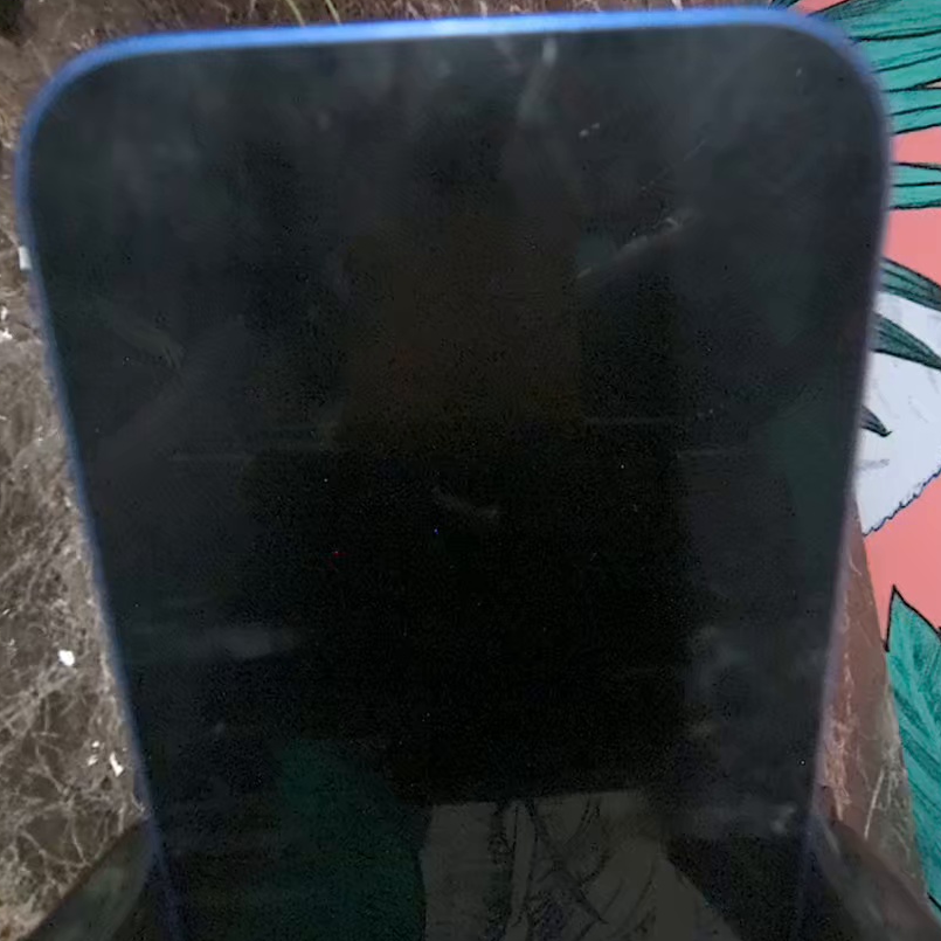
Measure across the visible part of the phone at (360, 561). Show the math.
True size ≈ 6.9 cm
Endpoints: (98, 570), (840, 547)
Size in pixels = √((840 − 98)² + (570 − 547)²) = 742 px
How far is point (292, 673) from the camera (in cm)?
7.6
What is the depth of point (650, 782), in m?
0.080
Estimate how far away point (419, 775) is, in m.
0.079
